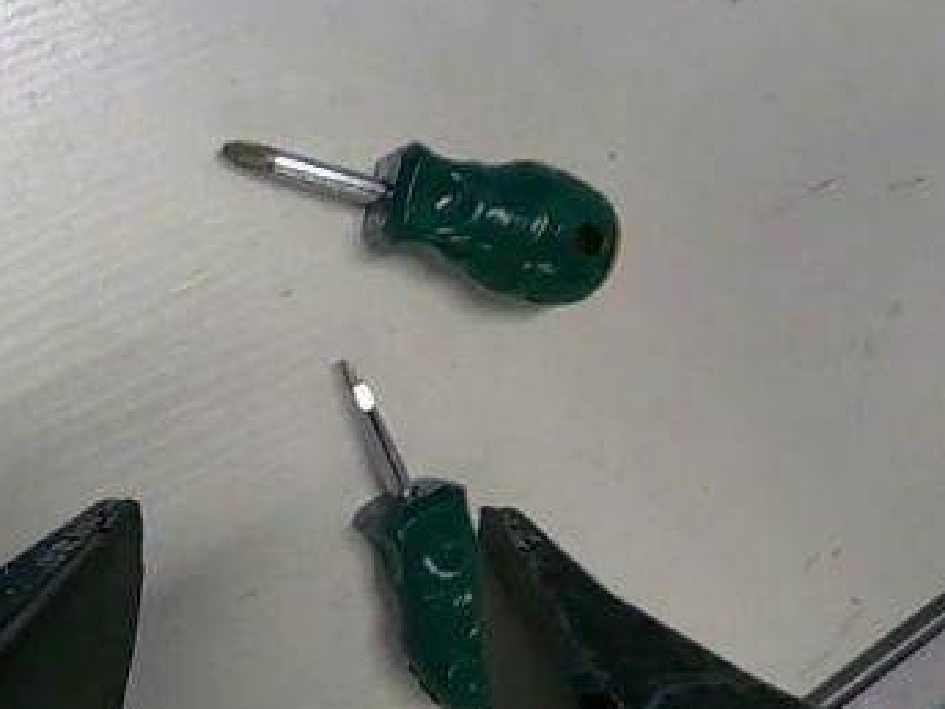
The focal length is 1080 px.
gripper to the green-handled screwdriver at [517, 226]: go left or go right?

right

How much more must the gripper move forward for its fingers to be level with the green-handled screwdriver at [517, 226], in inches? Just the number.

4.4

